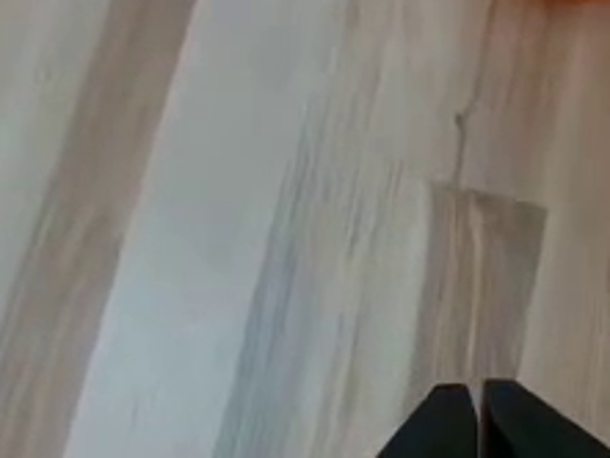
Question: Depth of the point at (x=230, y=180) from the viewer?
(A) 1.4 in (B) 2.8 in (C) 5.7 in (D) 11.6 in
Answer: D

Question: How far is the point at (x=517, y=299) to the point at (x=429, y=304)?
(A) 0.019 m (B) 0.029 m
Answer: B

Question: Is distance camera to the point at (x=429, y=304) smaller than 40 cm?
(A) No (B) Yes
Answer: B

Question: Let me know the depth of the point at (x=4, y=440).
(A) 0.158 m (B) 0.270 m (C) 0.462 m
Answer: B

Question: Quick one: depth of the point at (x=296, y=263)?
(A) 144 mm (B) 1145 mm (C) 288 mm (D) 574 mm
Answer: C

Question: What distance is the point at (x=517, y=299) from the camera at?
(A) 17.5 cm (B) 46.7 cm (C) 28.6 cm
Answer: C

